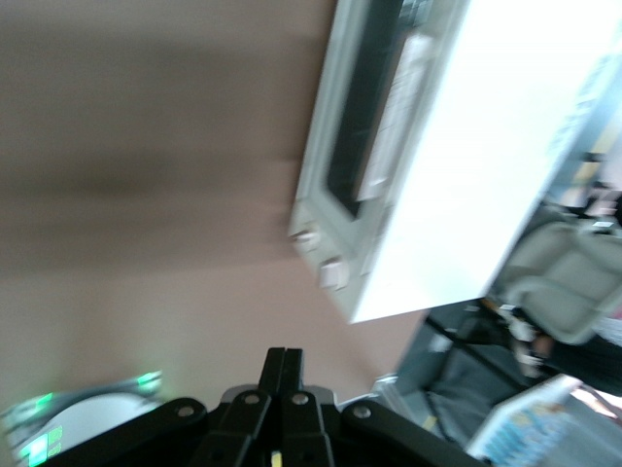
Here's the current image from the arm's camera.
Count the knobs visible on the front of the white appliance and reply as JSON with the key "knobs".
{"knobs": 2}

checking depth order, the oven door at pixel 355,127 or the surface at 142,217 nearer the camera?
oven door at pixel 355,127

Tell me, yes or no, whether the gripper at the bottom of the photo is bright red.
No, the gripper is black.

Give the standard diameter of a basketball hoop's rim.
18 inches (about 46 cm)

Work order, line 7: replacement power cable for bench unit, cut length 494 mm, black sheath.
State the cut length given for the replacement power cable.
The cut length is 494 mm.

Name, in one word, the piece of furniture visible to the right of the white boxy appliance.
Chair

